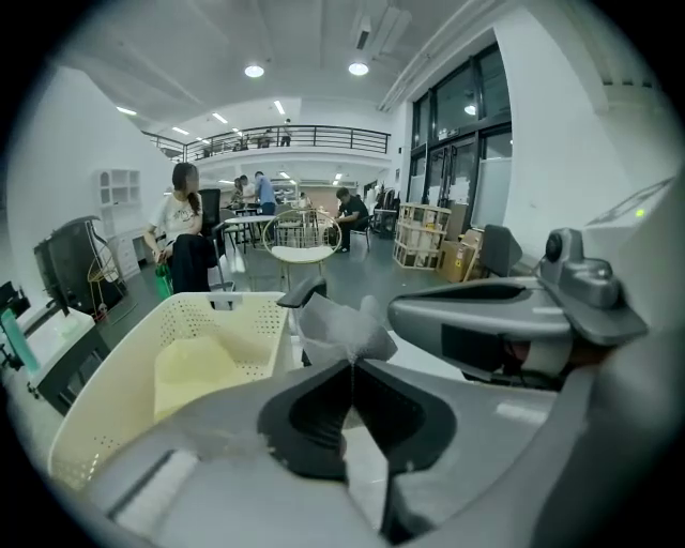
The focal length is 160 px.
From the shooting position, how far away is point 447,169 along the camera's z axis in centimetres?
278.9

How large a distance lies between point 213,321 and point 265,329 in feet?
0.351

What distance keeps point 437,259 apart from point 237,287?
2600mm

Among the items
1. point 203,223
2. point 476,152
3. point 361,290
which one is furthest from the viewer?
point 476,152

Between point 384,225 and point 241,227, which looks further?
point 384,225

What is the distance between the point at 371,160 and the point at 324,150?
1631 millimetres

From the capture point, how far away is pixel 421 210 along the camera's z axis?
75.71 inches

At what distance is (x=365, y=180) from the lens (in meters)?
5.452

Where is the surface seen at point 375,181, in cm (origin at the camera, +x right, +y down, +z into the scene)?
(100.2, -369.7, 546.3)

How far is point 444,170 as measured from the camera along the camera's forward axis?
9.462 feet

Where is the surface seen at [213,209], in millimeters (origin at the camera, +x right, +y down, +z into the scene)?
(-1148, -606, 1082)

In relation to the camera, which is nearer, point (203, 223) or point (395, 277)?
point (203, 223)

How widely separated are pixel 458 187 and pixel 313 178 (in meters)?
4.774

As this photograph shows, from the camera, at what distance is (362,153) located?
15.238 ft

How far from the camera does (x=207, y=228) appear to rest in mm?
1045

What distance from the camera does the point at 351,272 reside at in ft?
6.664

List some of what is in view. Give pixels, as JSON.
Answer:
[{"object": "gray towel", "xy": [340, 324]}]

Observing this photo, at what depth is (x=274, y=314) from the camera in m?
0.261
